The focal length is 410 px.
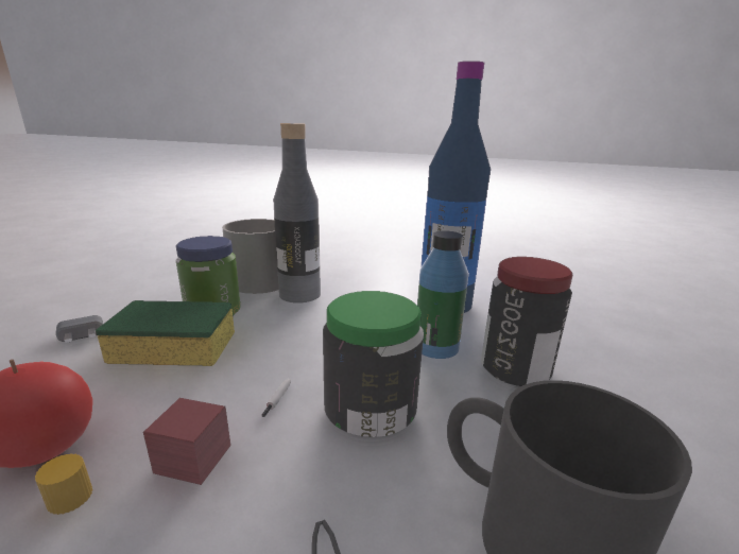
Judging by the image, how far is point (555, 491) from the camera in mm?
189

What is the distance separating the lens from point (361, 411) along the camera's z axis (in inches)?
12.44

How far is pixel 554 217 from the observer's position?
45.34 inches

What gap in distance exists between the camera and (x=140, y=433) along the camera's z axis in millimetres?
329

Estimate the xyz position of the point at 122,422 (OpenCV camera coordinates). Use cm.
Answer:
(-20.7, 12.2, 34.0)

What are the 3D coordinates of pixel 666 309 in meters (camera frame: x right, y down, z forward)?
(0.423, 0.047, 0.587)

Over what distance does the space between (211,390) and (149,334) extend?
3.47 inches

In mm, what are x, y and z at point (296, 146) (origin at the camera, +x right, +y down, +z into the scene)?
(-90, -160, 516)

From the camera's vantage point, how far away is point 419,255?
2.602 ft

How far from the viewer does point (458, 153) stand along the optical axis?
487 millimetres

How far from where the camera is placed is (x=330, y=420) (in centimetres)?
33.9

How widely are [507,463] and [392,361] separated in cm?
10.9

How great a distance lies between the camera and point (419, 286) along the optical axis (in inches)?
17.28

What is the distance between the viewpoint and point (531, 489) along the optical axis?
0.199m

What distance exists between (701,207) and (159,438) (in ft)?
5.443

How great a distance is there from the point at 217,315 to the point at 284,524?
0.245m

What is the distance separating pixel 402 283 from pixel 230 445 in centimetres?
39.0

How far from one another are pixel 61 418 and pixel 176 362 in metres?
0.138
